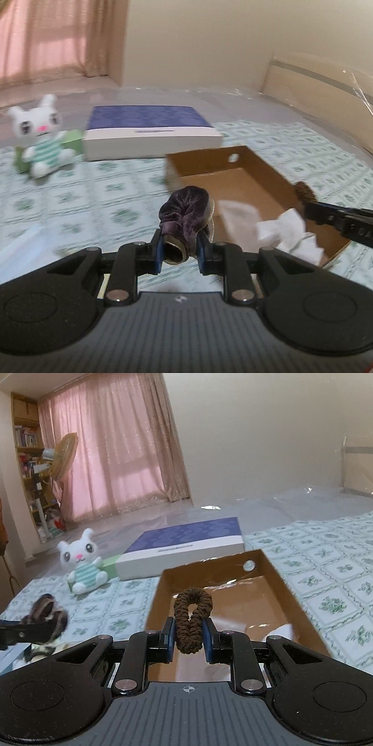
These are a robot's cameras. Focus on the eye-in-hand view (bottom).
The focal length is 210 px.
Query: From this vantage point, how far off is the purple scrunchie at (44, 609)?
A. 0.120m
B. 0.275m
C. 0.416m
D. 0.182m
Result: D.
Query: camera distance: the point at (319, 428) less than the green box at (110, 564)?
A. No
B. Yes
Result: A.
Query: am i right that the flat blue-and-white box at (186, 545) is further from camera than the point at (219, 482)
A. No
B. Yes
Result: A.
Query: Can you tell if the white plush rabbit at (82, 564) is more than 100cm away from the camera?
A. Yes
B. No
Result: B.
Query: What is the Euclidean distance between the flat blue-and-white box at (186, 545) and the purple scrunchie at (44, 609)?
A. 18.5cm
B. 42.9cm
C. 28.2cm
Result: B.
